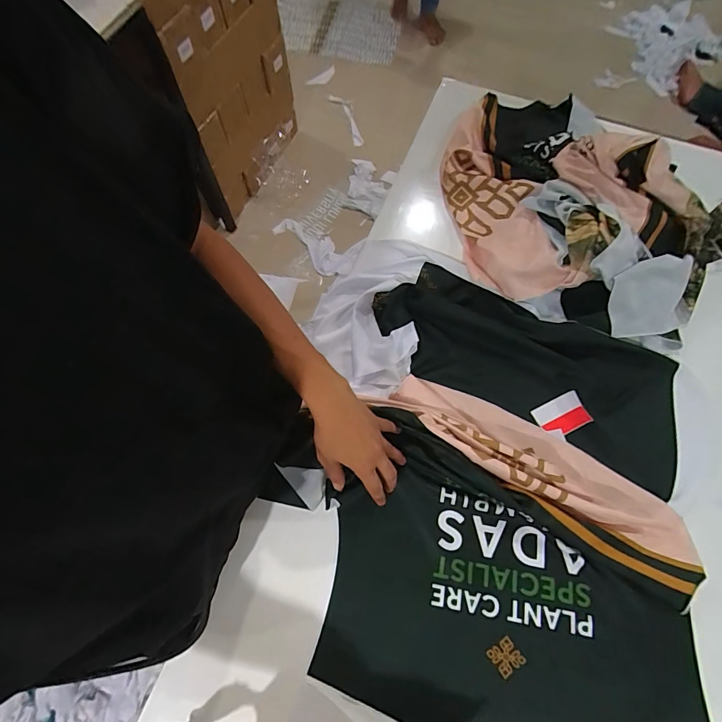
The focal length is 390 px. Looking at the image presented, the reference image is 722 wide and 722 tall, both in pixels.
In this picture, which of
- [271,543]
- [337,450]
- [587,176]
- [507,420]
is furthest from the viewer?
[587,176]

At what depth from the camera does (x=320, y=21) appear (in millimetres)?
2244

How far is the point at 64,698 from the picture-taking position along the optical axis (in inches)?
43.83

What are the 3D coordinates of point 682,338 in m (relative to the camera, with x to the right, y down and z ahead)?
(0.514, -0.036, 0.624)

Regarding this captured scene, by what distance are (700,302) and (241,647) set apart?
84.8 cm

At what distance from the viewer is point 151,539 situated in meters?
0.320

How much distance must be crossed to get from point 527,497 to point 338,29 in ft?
8.797

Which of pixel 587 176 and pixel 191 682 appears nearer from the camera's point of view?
pixel 191 682

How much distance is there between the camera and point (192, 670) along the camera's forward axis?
0.463 meters

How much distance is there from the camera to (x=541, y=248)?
2.005 feet

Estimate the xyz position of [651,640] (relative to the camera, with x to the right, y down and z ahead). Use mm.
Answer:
(354, 341, 477)

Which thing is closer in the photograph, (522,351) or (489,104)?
(522,351)

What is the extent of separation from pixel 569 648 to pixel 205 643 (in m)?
0.443

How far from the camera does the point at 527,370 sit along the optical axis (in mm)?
587

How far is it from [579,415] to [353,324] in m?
0.362

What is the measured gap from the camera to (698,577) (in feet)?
1.632

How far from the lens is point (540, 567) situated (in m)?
0.507

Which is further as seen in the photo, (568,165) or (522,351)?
(568,165)

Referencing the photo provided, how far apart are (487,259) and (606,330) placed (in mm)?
220

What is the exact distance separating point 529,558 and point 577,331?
33.9 centimetres

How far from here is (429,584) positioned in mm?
500

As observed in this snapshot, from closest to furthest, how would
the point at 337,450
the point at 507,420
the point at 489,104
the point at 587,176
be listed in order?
the point at 337,450
the point at 507,420
the point at 587,176
the point at 489,104

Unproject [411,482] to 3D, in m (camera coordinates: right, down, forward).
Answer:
(0.070, 0.167, 0.540)
